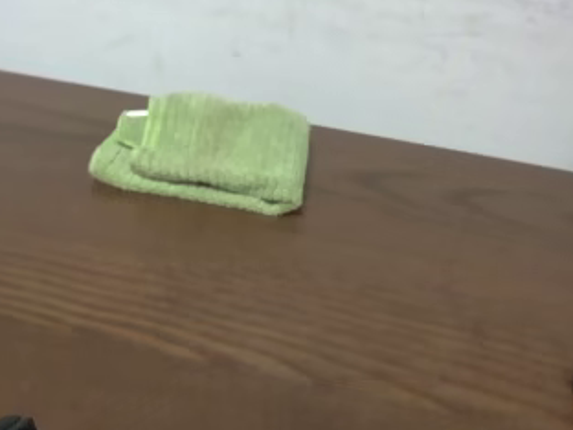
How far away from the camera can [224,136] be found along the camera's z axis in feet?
1.64

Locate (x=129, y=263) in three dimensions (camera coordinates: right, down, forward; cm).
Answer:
(-10.4, 3.3, 39.9)

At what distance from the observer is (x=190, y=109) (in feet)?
1.67

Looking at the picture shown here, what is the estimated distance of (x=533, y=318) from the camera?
0.39m

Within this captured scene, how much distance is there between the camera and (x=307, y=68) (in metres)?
0.62

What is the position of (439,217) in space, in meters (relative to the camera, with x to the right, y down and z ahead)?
(0.126, 0.002, 0.487)

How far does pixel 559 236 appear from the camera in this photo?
483mm

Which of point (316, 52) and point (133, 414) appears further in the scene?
point (316, 52)

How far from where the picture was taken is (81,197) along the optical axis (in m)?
0.46

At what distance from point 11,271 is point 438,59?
16.78 inches

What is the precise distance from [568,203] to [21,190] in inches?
18.29

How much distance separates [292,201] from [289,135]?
74 millimetres

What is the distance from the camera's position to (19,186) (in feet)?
1.53

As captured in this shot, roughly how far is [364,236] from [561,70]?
0.28m

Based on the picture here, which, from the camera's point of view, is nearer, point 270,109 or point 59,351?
point 59,351

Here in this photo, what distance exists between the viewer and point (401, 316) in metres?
0.38

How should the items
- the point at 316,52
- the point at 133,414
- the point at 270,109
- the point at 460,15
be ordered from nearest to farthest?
the point at 133,414, the point at 270,109, the point at 460,15, the point at 316,52

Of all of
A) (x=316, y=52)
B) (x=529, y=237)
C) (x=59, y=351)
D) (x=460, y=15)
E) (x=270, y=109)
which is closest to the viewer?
(x=59, y=351)

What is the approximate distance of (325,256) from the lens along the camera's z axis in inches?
16.76

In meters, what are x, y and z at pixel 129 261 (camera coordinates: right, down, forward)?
(-0.104, 0.031, 0.401)

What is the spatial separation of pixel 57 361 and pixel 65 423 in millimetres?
43

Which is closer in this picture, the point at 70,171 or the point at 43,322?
the point at 43,322

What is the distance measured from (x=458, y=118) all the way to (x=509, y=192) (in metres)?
0.11
